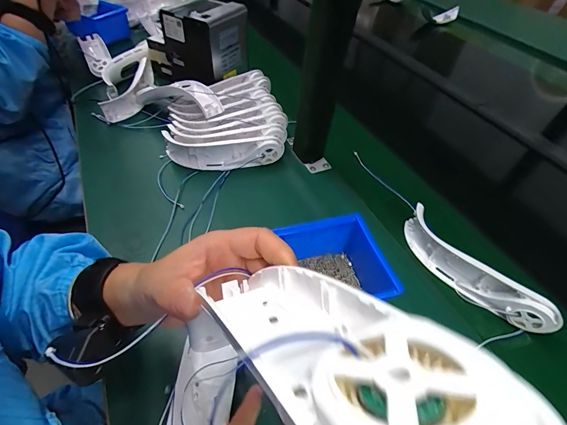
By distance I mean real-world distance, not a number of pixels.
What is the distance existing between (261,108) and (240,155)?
0.10m

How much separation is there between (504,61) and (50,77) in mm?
1674

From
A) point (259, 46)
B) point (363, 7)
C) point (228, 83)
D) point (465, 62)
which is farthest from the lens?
point (465, 62)

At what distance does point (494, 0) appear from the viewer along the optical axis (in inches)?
53.61

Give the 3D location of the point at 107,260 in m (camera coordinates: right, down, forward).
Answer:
(-0.147, 0.040, 0.252)

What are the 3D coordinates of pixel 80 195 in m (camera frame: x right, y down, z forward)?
(-0.483, -0.039, 0.716)

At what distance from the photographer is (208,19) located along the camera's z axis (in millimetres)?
572

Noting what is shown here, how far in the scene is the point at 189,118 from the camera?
21.11 inches

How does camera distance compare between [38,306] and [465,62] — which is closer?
[38,306]

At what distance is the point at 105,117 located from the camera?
0.57 metres

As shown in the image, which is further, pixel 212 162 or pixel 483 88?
pixel 483 88

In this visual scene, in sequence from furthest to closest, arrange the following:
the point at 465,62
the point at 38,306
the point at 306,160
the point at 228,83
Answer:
the point at 465,62
the point at 228,83
the point at 306,160
the point at 38,306

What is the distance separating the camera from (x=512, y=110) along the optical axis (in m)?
1.57

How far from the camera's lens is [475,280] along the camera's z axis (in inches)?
16.17

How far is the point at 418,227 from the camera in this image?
449 millimetres

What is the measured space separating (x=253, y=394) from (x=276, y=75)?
3.699 feet

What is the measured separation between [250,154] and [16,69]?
1.332ft

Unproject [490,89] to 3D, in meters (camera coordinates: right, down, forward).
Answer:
(0.942, -0.566, 1.516)

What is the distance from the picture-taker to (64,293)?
247 mm

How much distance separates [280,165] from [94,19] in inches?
24.93

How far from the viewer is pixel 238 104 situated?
55.6 centimetres

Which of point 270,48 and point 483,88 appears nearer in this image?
point 270,48

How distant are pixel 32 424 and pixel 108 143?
0.48m
